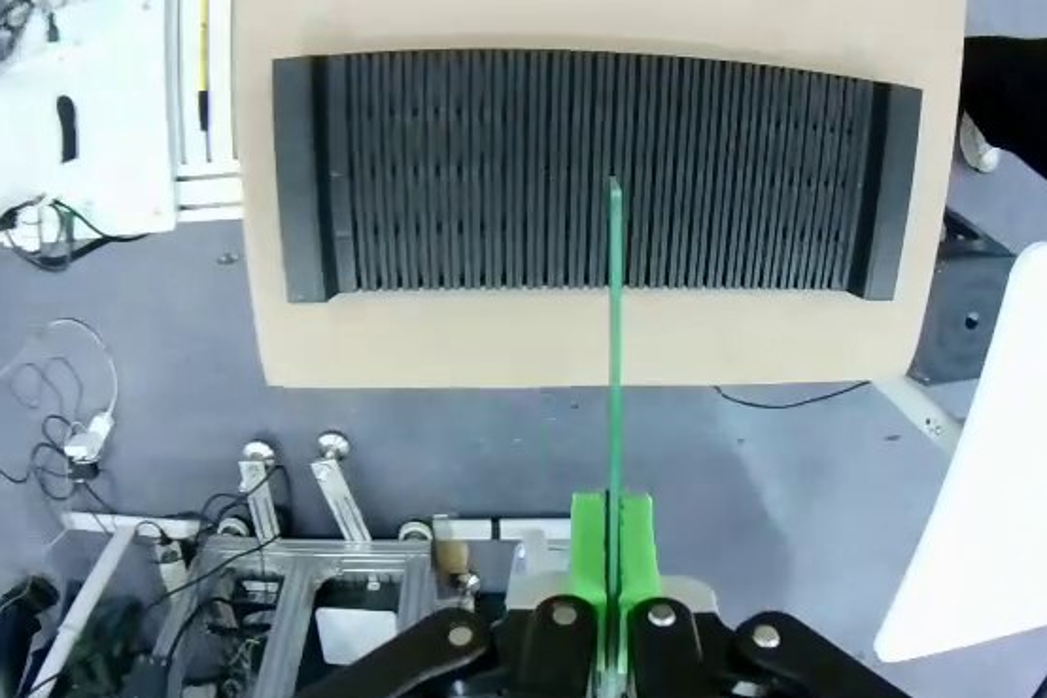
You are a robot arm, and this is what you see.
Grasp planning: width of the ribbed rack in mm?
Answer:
178 millimetres.
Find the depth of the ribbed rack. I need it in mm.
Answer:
467 millimetres.
